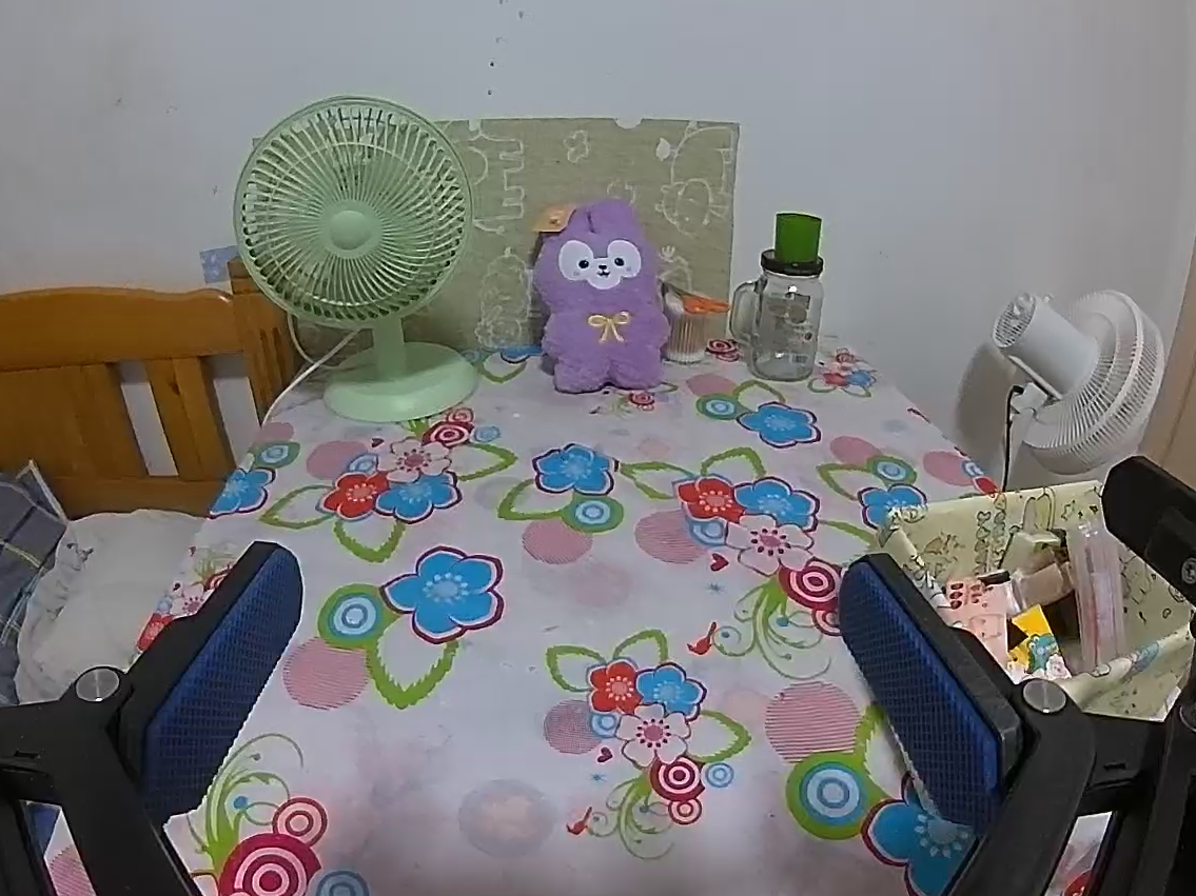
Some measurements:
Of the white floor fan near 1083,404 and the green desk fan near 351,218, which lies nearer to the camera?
The green desk fan
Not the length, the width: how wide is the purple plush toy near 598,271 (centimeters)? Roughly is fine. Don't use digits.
Thirteen centimetres
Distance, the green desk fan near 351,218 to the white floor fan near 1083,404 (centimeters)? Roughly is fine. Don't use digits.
Ninety-four centimetres
